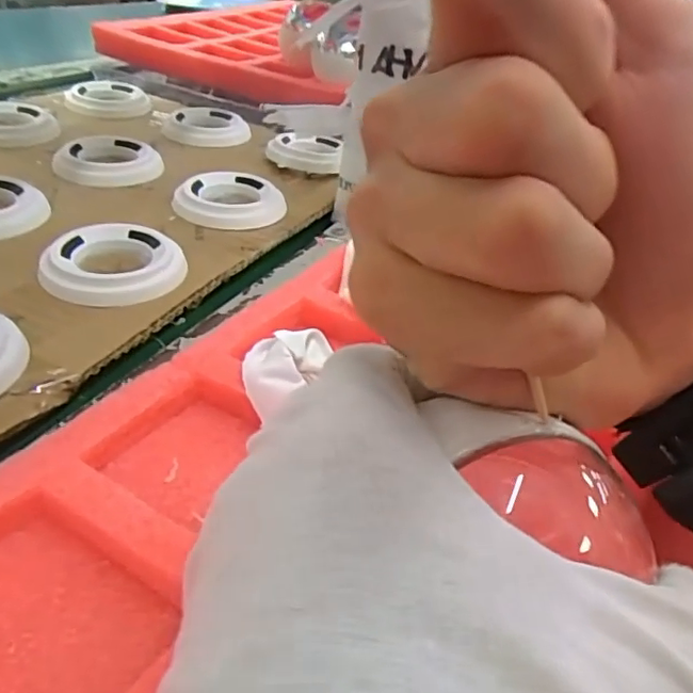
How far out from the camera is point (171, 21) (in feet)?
2.363

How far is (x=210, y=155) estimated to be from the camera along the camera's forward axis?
1.599ft

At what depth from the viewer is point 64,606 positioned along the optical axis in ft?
0.530

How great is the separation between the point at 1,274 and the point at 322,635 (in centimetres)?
29.4

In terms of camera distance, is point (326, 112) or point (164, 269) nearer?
point (164, 269)

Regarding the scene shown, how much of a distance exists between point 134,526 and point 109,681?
3.8 cm

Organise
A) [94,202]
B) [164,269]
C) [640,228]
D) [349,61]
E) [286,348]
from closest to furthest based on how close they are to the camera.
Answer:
[640,228] → [286,348] → [164,269] → [94,202] → [349,61]

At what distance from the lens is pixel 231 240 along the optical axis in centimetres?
36.8

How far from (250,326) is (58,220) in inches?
7.23

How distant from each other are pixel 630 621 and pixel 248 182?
0.372 metres

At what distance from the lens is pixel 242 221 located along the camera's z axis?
0.375 m

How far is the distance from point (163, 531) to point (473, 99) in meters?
0.136

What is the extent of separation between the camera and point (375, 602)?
0.289 feet

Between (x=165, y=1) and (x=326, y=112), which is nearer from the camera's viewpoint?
(x=326, y=112)

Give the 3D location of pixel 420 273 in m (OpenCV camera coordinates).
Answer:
(0.015, -0.014, 0.120)

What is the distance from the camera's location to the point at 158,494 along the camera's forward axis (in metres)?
0.195

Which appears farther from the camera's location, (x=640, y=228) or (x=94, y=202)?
(x=94, y=202)

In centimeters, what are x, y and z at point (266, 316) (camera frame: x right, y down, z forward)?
(-3.5, -1.3, 26.2)

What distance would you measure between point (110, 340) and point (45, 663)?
153 millimetres

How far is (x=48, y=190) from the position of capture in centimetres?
38.4

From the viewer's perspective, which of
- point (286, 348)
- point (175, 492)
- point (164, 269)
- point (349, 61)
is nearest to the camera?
point (175, 492)

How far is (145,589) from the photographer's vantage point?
0.553 feet

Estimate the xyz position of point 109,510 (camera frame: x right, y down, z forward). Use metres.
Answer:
(-0.067, 0.046, 0.172)
